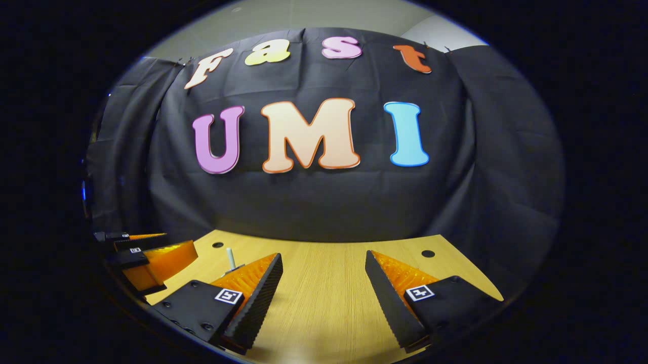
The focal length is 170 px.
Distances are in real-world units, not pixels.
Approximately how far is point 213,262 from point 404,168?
828 millimetres

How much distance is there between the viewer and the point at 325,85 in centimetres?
54.0

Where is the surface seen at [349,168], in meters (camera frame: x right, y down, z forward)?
(0.090, -0.072, 0.582)

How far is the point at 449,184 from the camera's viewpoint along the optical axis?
571 mm

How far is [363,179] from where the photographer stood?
0.586 metres

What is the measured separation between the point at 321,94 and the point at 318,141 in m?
0.227

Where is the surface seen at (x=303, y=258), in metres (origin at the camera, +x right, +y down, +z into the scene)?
(-0.077, 0.297, 0.530)

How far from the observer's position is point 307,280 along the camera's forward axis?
406 millimetres

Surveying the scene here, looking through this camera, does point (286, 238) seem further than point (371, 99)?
Yes

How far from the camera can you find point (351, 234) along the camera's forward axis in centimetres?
64.0

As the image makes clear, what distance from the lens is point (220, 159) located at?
0.519m

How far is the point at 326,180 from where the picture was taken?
0.591 metres

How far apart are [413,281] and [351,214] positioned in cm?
54.5

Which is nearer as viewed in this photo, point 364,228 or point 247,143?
point 247,143

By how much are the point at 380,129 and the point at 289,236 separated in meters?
0.622

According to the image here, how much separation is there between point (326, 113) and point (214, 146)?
45.4 centimetres

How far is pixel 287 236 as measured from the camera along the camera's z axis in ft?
2.148

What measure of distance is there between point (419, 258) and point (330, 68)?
941mm

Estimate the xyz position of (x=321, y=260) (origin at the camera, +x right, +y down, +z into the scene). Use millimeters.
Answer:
(-13, 298, 522)

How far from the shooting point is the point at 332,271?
45.9 centimetres

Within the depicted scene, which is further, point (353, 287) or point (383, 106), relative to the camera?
point (383, 106)
